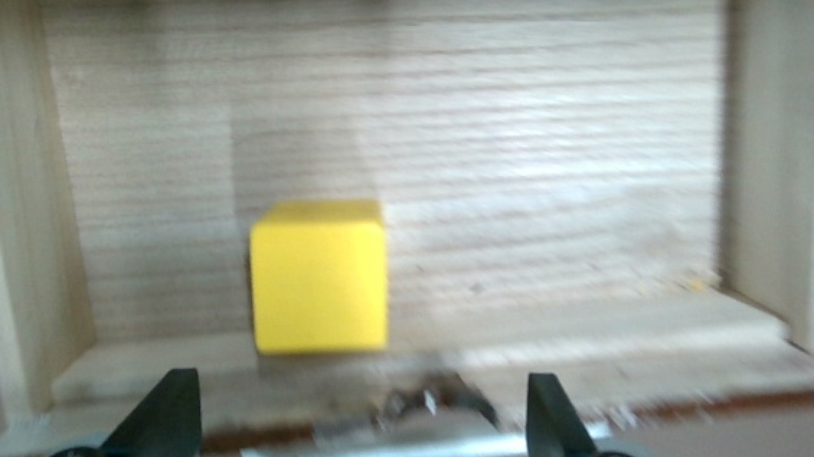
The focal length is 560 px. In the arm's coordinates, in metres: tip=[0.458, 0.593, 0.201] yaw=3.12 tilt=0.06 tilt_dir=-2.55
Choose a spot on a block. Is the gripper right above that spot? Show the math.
Block: pixel (319, 277)
Going straight down, the gripper lands at: (369, 330)
Gap right in the image: about -0.018 m
Gap up in the image: about 0.022 m
Image right, in the arm's axes = (cos(yaw), sin(yaw)) = (cos(3.12), sin(3.12)) = (-1.000, 0.022)
Image up, in the arm's axes = (-sin(yaw), cos(yaw)) = (-0.022, -1.000)
Move = gap right * image right + gap up * image up = -0.018 * (-1.000, 0.022) + 0.022 * (-0.022, -1.000) = (0.018, -0.022) m
New position = tip + move = (0.458, 0.593) + (0.018, -0.022) = (0.476, 0.571) m
Distance to move = sqrt(0.018^2 + (-0.022)^2) = 0.028 m
Lined up (within 0.02 m)? 0.028 >= 0.02, so no
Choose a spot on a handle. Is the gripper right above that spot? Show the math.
Handle: pixel (418, 447)
Going straight down, the gripper lands at: (369, 330)
Gap right in the image: about 0.019 m
Gap up in the image: about -0.051 m
Image right, in the arm's axes = (cos(yaw), sin(yaw)) = (cos(3.12), sin(3.12)) = (-1.000, 0.022)
Image up, in the arm's axes = (-sin(yaw), cos(yaw)) = (-0.022, -1.000)
Move = gap right * image right + gap up * image up = 0.019 * (-1.000, 0.022) + (-0.051) * (-0.022, -1.000) = (-0.018, 0.051) m
New position = tip + move = (0.458, 0.593) + (-0.018, 0.051) = (0.440, 0.644) m
Distance to move = sqrt((-0.018)^2 + 0.051^2) = 0.054 m
Lined up (within 0.02 m)? 0.054 >= 0.02, so no
